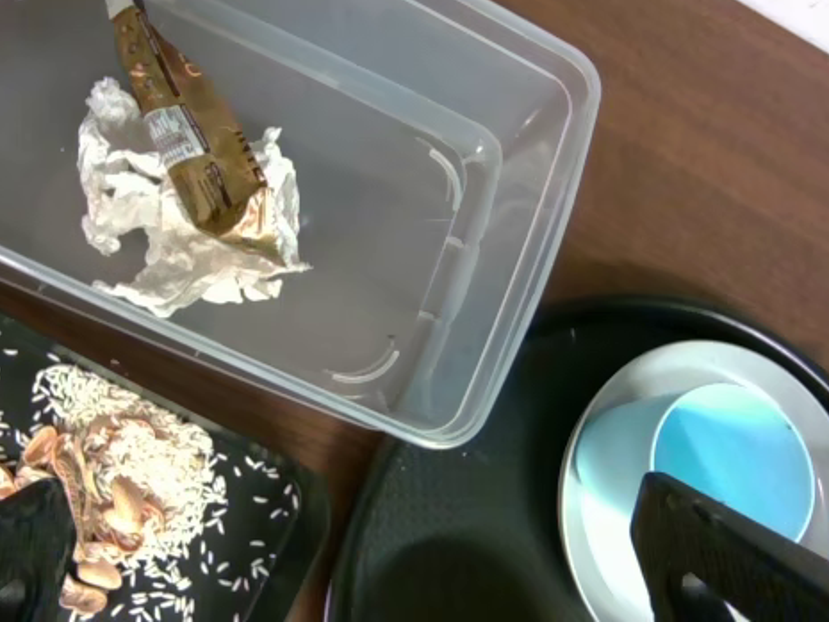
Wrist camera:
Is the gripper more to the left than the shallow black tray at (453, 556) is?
yep
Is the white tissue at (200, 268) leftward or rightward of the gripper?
Looks like left.
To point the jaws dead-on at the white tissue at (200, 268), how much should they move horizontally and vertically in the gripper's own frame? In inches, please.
The in-plane displacement from the gripper axis to the white tissue at (200, 268) amounts to 2.8 in left and 1.2 in down.
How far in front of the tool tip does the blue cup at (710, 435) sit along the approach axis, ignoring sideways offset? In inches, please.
It's 6.2 in.
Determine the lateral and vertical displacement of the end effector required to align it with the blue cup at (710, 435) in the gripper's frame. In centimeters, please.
The alignment correction needed for the blue cup at (710, 435) in the gripper's frame is 17.5 cm right and 11.2 cm down.
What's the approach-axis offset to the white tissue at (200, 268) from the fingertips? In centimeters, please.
I'd say 17.2 cm.
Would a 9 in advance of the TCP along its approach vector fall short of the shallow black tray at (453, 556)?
nope
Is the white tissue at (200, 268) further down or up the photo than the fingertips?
The white tissue at (200, 268) is further up in the photo.
